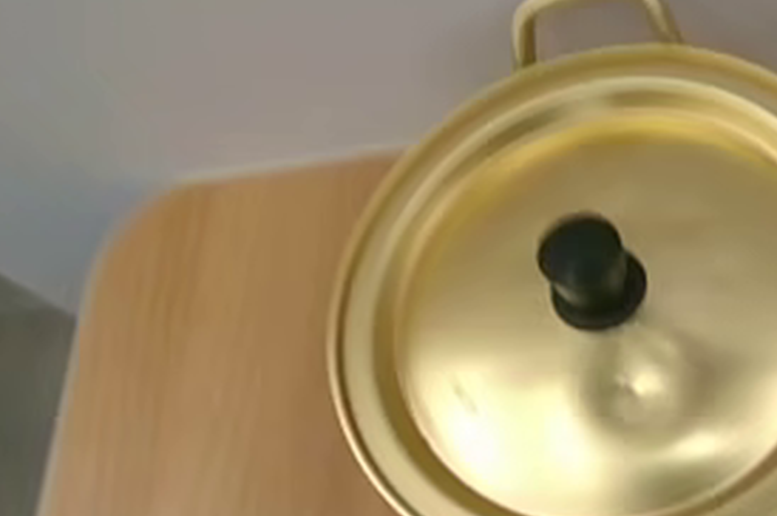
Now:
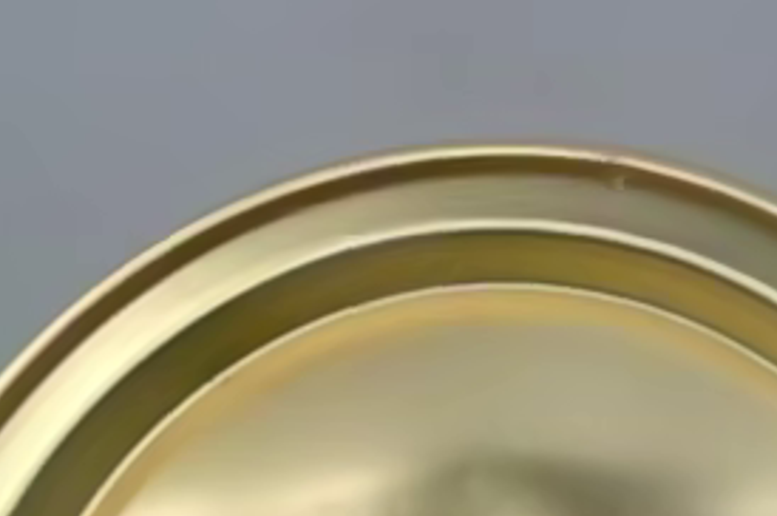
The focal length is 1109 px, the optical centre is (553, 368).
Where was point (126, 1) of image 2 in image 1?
out of view
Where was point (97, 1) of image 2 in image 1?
out of view
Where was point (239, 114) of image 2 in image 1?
out of view
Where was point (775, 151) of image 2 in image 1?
out of view
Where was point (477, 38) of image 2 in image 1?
out of view
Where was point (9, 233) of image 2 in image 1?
out of view
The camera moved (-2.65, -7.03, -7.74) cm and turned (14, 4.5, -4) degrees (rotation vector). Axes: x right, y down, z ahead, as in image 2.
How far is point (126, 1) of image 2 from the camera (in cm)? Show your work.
In image 1: out of view, so can't triangulate
Depth by eye: about 28.0 cm
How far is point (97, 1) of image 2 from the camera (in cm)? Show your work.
In image 1: out of view, so can't triangulate
Depth by eye: about 28.0 cm
